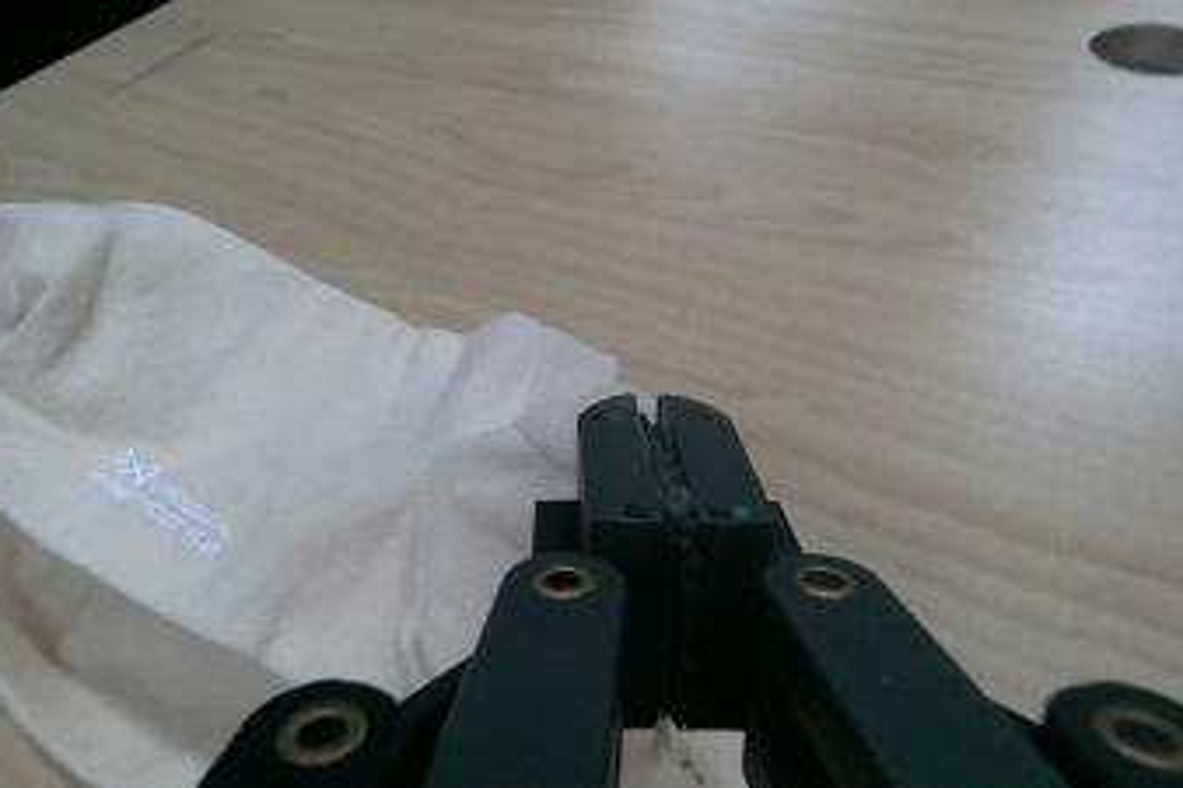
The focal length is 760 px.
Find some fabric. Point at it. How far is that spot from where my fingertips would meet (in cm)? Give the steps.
Where the fingertips would meet: pixel (646, 464), depth ≈ 11.2 cm
Fabric: pixel (260, 464), depth ≈ 16.4 cm
Ahead = object depth - fingertip depth = 16.4 - 11.2 = 5.2 cm
Right of the fingertips ≈ -7.9 cm
Down from the fingertips ≈ 0.3 cm
Total distance = sqrt(ahead^2 + right^2 + down^2) = sqrt(5.2^2 + (-7.9)^2 + 0.3^2) = 9.5 cm
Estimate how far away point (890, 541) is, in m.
0.19
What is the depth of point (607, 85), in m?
0.36
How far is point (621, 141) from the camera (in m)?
0.32
